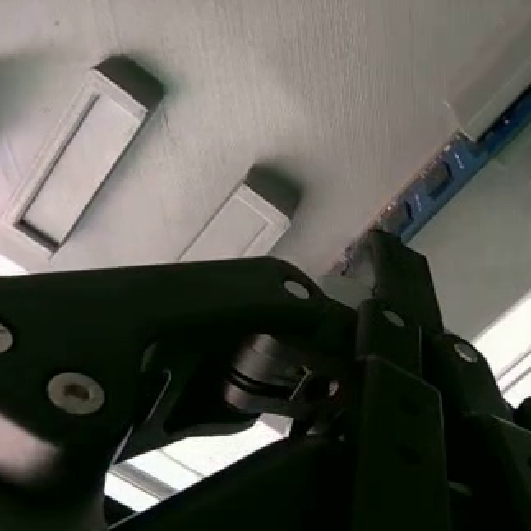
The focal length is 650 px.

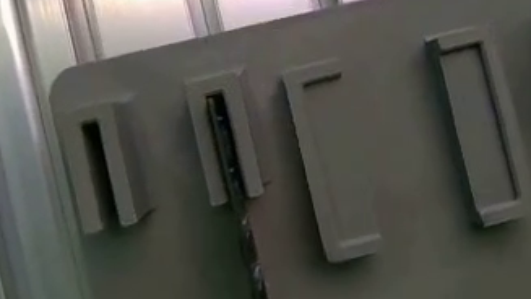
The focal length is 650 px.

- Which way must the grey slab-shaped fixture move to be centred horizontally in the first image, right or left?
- right
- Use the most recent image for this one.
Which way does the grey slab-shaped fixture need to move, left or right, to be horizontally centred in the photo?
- left
